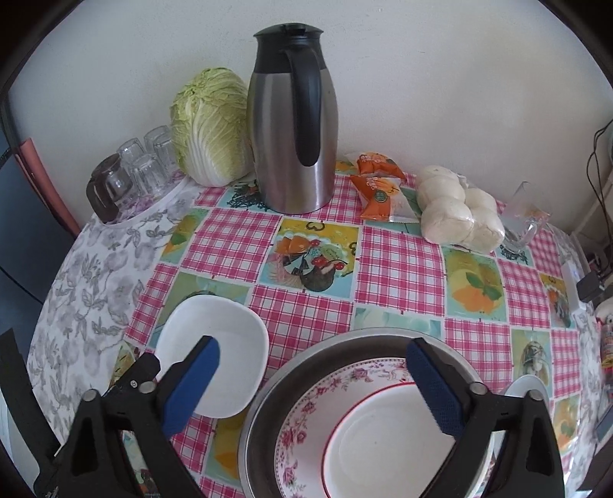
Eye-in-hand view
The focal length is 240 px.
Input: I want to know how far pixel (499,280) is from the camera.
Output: about 28.5 centimeters
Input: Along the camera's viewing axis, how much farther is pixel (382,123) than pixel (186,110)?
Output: about 14.2 centimeters
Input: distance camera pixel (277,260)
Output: about 30.9 centimeters
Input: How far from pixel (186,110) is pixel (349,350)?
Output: about 35.9 centimeters
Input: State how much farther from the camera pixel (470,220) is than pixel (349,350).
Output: about 7.4 centimeters
